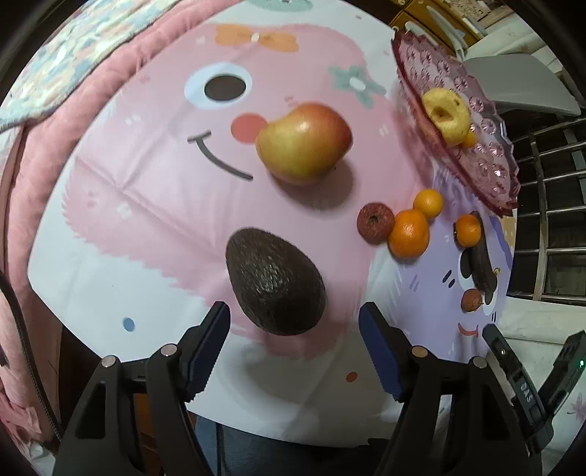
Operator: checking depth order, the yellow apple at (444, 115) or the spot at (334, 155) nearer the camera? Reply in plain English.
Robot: Looking at the yellow apple at (444, 115) and the spot at (334, 155), the camera sits closer to the spot at (334, 155).
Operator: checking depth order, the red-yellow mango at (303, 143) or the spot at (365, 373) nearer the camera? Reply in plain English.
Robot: Looking at the red-yellow mango at (303, 143) and the spot at (365, 373), the camera sits closer to the red-yellow mango at (303, 143).
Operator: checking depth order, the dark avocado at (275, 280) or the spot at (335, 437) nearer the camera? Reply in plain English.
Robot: Looking at the dark avocado at (275, 280) and the spot at (335, 437), the camera sits closer to the dark avocado at (275, 280).
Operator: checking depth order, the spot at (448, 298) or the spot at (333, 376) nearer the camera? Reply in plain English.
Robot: Looking at the spot at (448, 298) and the spot at (333, 376), the camera sits closer to the spot at (333, 376).
